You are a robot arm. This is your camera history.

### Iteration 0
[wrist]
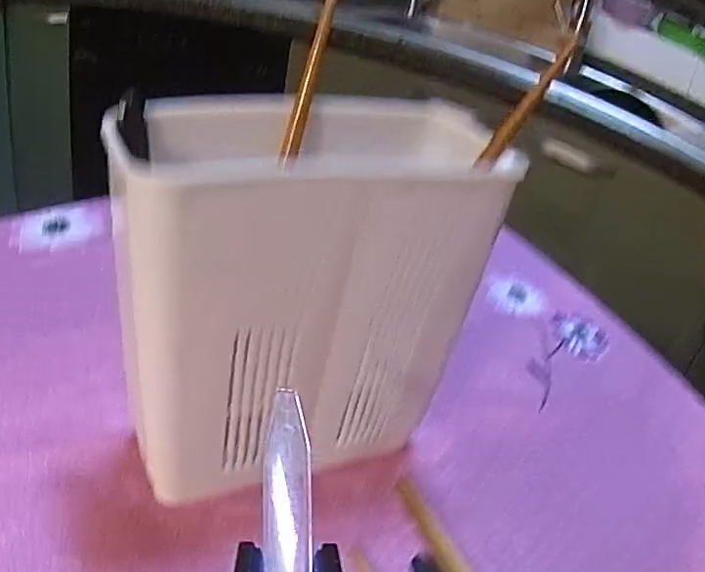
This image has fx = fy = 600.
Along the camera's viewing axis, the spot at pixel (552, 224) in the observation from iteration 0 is 89.9 centimeters out.

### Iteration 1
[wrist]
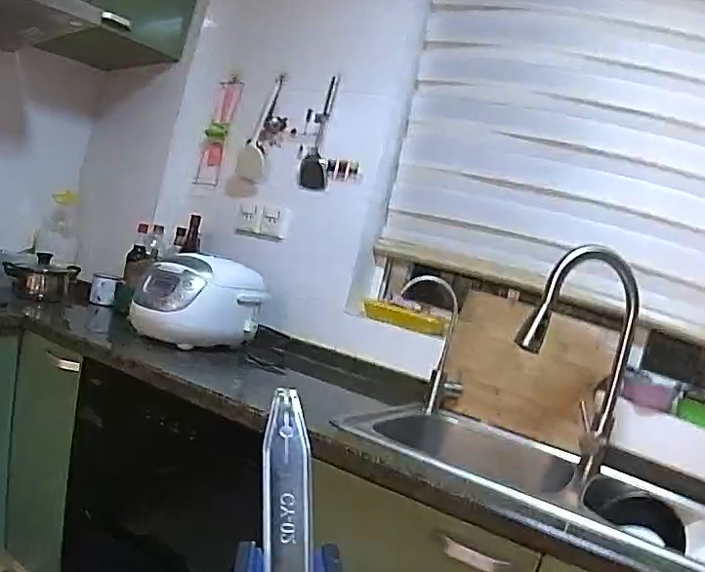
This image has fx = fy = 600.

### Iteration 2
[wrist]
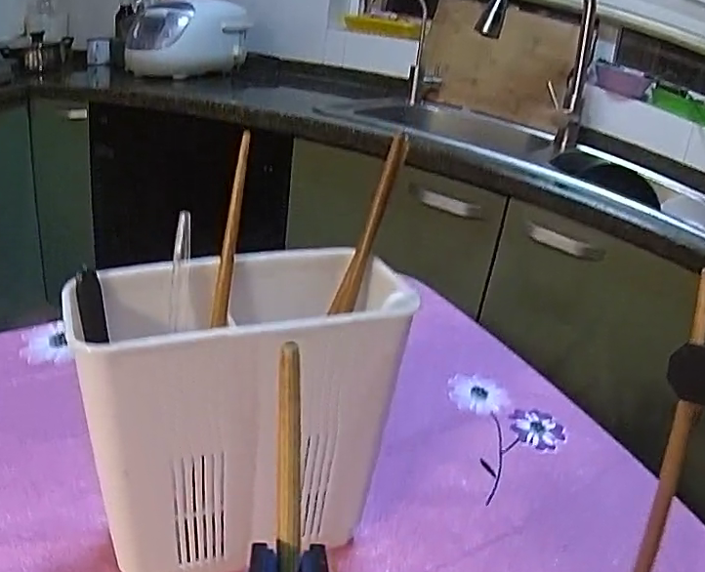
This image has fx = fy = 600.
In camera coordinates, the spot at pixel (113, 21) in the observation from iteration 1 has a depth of 155.7 centimeters.
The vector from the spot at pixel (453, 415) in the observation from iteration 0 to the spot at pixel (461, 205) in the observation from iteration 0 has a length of 15.8 centimeters.
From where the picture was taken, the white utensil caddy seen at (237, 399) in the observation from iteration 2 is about 23.0 centimeters away.
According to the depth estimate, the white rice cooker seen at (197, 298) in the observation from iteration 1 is 129.7 centimeters from the camera.
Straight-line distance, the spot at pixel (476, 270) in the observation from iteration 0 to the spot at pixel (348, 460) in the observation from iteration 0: 11.3 centimeters.
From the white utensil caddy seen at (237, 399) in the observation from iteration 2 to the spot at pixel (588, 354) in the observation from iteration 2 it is 79.5 centimeters.
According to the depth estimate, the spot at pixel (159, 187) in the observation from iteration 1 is 181.8 centimeters from the camera.
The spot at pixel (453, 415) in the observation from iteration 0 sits 32.7 centimeters from the camera.
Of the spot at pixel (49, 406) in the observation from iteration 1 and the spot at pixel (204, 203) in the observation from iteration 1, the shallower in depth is the spot at pixel (49, 406) in the observation from iteration 1.
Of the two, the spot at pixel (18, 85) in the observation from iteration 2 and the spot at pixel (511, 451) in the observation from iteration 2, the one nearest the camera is the spot at pixel (511, 451) in the observation from iteration 2.
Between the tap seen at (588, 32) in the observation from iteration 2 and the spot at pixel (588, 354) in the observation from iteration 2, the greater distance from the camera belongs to the tap seen at (588, 32) in the observation from iteration 2.
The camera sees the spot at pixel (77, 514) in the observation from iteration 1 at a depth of 120.8 centimeters.
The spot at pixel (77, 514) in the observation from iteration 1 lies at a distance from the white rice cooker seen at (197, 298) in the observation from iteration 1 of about 57.9 centimeters.
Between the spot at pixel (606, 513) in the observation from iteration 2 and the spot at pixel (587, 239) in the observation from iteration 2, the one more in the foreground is the spot at pixel (606, 513) in the observation from iteration 2.
